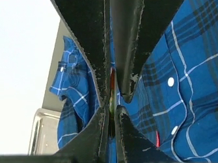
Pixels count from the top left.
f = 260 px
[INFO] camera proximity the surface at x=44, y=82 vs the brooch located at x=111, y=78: The brooch located at x=111, y=78.
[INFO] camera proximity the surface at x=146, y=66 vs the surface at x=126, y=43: The surface at x=126, y=43.
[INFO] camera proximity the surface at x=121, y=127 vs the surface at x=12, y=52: The surface at x=121, y=127.
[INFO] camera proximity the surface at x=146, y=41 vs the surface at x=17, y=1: The surface at x=146, y=41.
